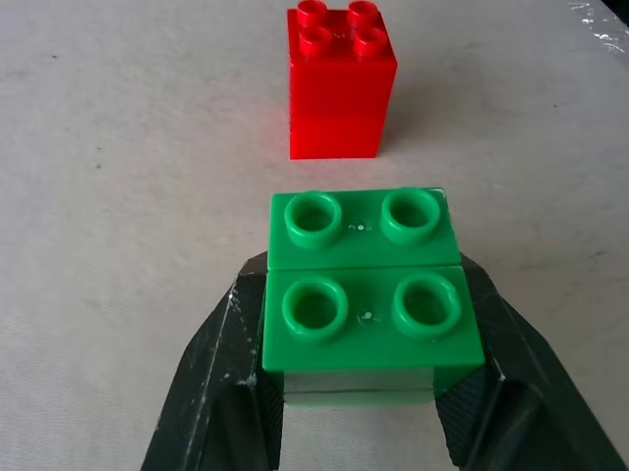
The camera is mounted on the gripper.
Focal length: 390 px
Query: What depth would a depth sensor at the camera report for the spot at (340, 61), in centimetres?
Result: 11.0
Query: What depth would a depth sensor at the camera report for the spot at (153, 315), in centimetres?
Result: 10.8
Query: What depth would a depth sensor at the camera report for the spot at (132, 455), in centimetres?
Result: 8.9
